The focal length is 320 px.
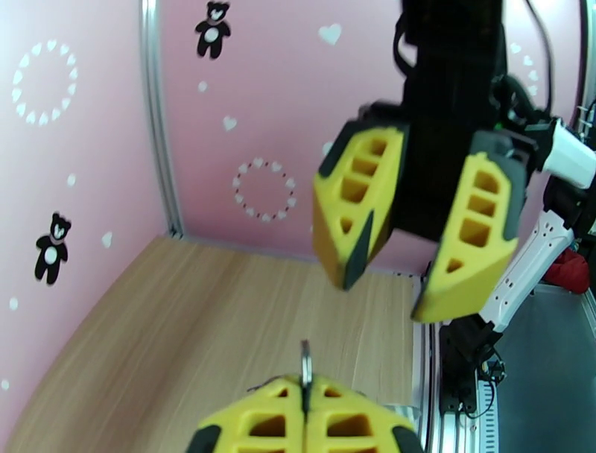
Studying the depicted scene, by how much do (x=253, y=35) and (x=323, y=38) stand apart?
0.509 feet

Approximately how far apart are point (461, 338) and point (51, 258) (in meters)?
0.78

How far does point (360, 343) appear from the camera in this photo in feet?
1.81

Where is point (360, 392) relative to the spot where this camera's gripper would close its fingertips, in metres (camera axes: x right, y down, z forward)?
(0.090, 0.214, 0.374)

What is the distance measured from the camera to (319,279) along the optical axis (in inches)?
27.31

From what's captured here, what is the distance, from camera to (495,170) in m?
0.10

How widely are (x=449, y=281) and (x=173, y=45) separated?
79.9cm

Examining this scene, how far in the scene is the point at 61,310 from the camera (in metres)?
0.49

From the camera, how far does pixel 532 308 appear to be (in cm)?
58.9

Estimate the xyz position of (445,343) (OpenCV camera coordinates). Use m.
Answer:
(0.270, 0.210, 0.531)

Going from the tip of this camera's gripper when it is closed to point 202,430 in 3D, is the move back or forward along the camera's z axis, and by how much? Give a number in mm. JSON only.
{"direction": "back", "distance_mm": 33}

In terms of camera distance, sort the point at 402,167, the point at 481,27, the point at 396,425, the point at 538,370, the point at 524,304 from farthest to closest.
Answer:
the point at 524,304 > the point at 538,370 > the point at 402,167 > the point at 481,27 > the point at 396,425

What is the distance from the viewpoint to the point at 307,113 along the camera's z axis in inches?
25.16

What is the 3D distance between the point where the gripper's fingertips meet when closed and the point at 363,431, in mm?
26

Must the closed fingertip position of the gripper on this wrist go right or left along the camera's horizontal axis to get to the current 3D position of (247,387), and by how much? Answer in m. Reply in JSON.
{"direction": "left", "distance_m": 0.099}

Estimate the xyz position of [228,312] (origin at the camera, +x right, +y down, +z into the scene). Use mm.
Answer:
(-156, 159, 608)

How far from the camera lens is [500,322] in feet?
1.26

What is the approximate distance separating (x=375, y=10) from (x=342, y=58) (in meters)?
0.13

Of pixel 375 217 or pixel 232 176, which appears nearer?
pixel 375 217

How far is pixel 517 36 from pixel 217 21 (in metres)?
0.65

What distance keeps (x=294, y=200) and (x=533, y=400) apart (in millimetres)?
711

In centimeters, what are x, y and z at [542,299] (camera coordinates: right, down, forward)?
(61.7, 16.9, 61.0)

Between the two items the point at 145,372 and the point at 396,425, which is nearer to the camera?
the point at 396,425

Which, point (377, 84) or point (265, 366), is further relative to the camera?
point (377, 84)

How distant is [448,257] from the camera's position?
0.283 feet

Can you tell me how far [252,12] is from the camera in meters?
0.53

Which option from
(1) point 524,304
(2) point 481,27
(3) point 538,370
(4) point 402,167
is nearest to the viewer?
(2) point 481,27
